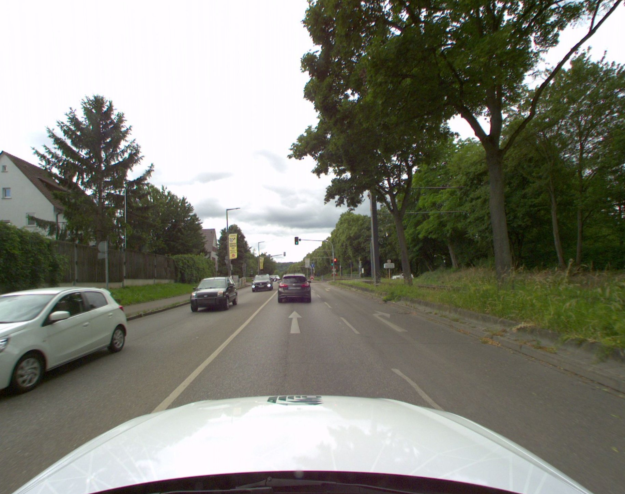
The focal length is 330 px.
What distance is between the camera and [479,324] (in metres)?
8.51

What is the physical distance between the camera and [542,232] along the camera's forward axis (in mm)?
26429

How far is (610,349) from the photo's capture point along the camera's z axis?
5.06 metres

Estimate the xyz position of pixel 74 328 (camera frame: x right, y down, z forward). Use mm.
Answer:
(-4224, 1418, 5476)

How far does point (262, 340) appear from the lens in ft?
24.2

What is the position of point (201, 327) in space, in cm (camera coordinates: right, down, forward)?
(-340, 241, 968)

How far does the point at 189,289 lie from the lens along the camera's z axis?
28.8 metres

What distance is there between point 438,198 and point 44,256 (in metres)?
33.8

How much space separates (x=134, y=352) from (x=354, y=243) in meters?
65.5

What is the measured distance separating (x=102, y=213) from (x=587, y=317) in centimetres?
2725

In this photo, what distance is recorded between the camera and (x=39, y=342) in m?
4.68

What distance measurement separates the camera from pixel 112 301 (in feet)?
23.7

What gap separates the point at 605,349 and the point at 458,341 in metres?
2.44

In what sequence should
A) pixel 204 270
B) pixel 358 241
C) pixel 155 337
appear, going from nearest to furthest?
1. pixel 155 337
2. pixel 204 270
3. pixel 358 241

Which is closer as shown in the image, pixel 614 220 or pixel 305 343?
pixel 305 343

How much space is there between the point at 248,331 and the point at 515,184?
25.7 metres

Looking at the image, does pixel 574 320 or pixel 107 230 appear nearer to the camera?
pixel 574 320

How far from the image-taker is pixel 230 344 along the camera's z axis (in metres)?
6.92

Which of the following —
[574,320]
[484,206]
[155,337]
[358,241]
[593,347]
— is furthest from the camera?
[358,241]

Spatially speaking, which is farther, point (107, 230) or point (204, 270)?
point (204, 270)

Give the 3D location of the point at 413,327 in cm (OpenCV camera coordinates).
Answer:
(265, 214, 892)

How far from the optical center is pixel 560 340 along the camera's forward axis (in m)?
5.97

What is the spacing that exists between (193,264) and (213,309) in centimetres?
2071
